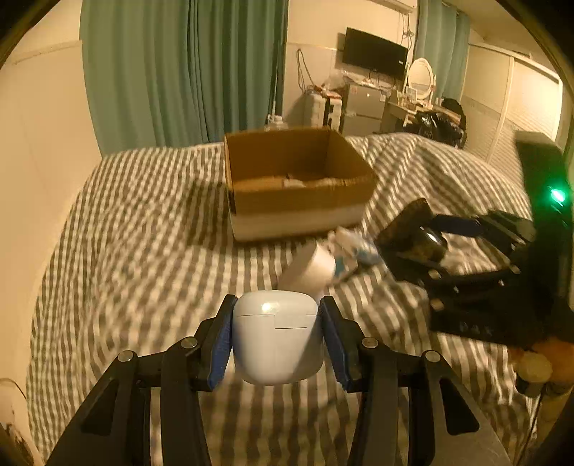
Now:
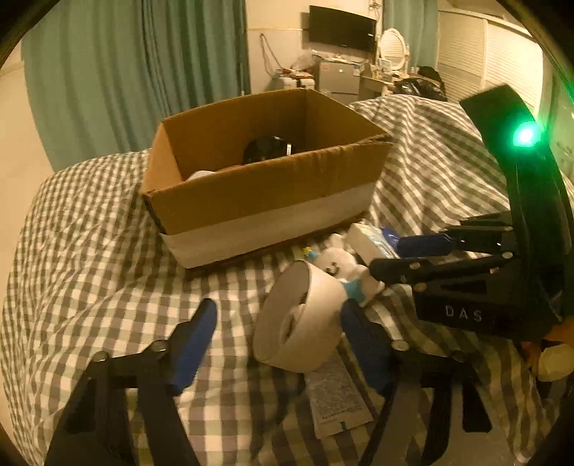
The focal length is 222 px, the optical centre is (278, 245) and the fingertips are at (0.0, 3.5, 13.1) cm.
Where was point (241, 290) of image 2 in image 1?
[271, 259]
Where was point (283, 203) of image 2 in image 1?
[307, 208]
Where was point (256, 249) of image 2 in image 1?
[285, 235]
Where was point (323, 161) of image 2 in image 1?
[332, 188]
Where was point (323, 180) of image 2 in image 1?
[331, 199]
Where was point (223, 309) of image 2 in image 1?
[258, 269]
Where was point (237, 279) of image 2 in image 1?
[269, 252]
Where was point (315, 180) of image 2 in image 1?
[327, 198]
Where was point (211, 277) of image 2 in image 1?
[252, 249]
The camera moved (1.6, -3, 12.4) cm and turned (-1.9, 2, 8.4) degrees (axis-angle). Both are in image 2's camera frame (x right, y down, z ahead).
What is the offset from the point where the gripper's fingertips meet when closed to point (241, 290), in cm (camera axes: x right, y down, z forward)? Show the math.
In image 1: (271, 259)
Lens distortion: small
Corrected for the turn = (271, 259) rotated by (1.9, -2, -8.4) degrees = (265, 253)
Shift in y = 253 - 290 = -37 px
Pixels from centre = 253 - 245 = 8 px
Depth = (focal length · move down - pixels from centre · move ahead) / shift = (222 · (-3) - 8 · 12.4) / (-37) = (-666 - 99.2) / (-37) = -765.2 / (-37) = 20.7 cm
Right of the camera = (x - centre x) · depth / focal length = (241 - 278) · 20.7 / 222 = -3.4 cm
Down from the camera = (y - centre y) · depth / focal length = (290 - 245) · 20.7 / 222 = 4.2 cm
From the fingertips = (right, down, depth) - fingertips = (-3.4, 4.2, 20.7) - (0.0, 3.5, 13.1) = (-3.4, 0.7, 7.6) cm
Between the fingers? no
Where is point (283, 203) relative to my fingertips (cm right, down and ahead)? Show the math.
In image 1: (307, 208)
Lens distortion: small
Corrected for the turn = (307, 208) rotated by (1.9, -2, -8.4) degrees = (293, 197)
Shift in x = 293 - 283 = 10 px
Pixels from centre = 293 - 278 = 15 px
Depth = (focal length · move right - pixels from centre · move ahead) / shift = (222 · 1.6 - 15 · 12.4) / 10 = (355.2 - 186) / 10 = 169.2 / 10 = 16.9 cm
Right of the camera = (x - centre x) · depth / focal length = (283 - 278) · 16.9 / 222 = 0.4 cm
Down from the camera = (y - centre y) · depth / focal length = (203 - 245) · 16.9 / 222 = -3.2 cm
From the fingertips = (right, down, depth) - fingertips = (0.4, -3.2, 16.9) - (0.0, 3.5, 13.1) = (0.4, -6.7, 3.8) cm
Between the fingers? no
